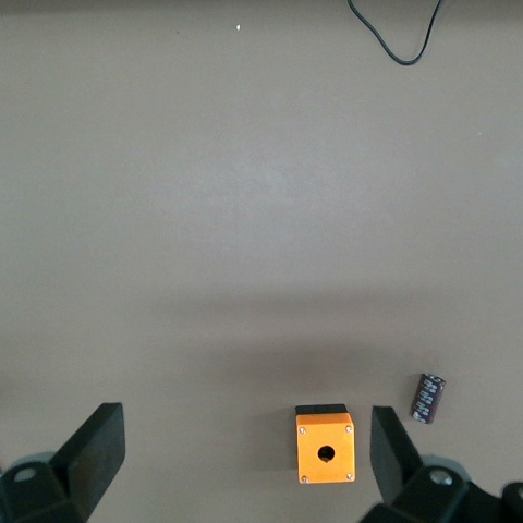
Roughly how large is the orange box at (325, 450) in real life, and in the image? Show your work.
Actual span ≈ 9.5 cm
Endpoints: (324, 406), (327, 482)
Span in pixels = √((327 - 324)² + (482 - 406)²) = 76 px
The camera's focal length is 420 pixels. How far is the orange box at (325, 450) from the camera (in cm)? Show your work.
Depth = focal length · actual span / span in pixels = 420 · 9.5 / 76 = 52.5 cm
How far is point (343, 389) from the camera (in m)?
0.591
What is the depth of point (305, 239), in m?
0.576
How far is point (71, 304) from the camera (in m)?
0.580
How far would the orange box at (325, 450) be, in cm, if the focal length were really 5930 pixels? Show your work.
Depth = focal length · actual span / span in pixels = 5930 · 9.5 / 76 = 741.2 cm
